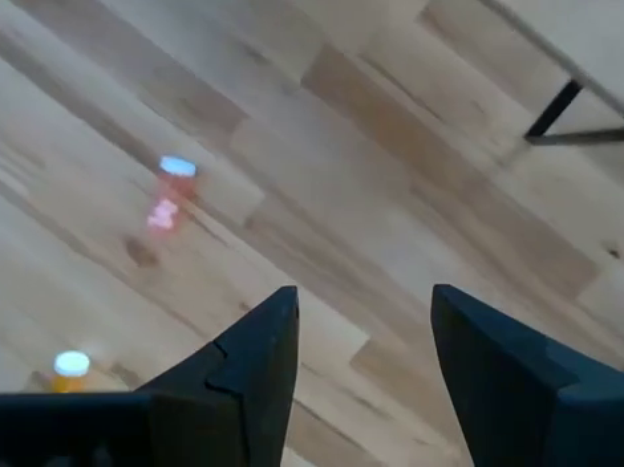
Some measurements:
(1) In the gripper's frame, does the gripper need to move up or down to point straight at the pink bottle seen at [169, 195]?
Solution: down
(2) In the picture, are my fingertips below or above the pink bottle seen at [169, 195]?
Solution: below
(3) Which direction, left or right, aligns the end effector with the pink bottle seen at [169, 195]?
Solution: left
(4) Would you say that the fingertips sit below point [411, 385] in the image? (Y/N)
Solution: N
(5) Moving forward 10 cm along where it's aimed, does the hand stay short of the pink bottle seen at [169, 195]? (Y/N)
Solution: Y
